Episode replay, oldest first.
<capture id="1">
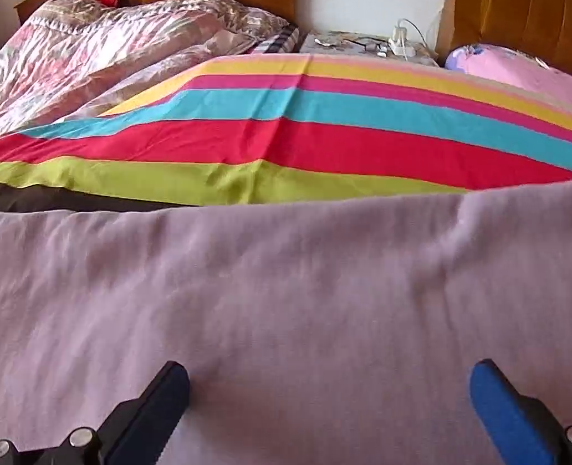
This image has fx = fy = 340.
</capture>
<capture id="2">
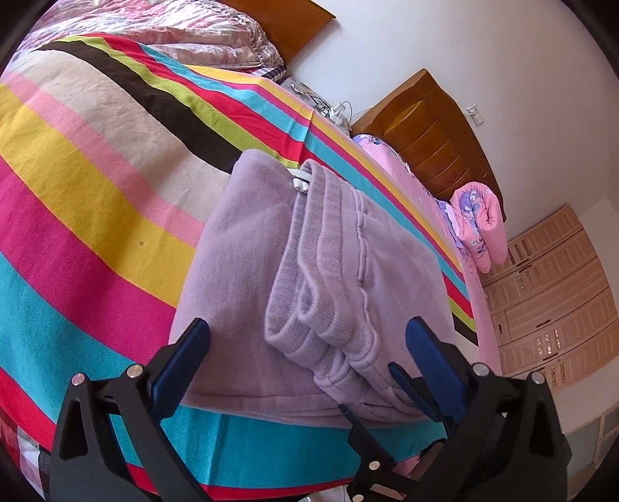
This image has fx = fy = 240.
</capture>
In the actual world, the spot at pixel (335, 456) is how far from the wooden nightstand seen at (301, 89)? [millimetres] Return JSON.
{"estimate_mm": 1492}
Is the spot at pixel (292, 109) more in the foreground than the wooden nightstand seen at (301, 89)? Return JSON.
{"estimate": true}
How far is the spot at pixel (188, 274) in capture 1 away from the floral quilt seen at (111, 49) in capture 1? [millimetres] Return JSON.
{"estimate_mm": 1202}
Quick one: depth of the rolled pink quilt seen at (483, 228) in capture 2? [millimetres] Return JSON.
{"estimate_mm": 1285}
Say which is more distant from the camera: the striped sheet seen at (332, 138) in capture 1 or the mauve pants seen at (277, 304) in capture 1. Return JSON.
{"estimate": "striped sheet"}
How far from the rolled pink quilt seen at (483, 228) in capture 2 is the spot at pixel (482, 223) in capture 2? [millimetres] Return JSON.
{"estimate_mm": 41}
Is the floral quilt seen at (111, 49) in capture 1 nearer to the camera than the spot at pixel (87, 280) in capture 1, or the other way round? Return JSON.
{"estimate": "spot at pixel (87, 280) in capture 1"}
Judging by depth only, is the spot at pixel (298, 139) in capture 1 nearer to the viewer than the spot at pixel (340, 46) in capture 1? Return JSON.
{"estimate": true}
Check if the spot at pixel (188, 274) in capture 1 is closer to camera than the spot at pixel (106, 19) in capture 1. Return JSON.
{"estimate": true}
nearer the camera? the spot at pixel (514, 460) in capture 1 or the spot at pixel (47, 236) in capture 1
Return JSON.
{"estimate": "spot at pixel (514, 460) in capture 1"}
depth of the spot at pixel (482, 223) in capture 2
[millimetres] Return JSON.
{"estimate_mm": 1299}
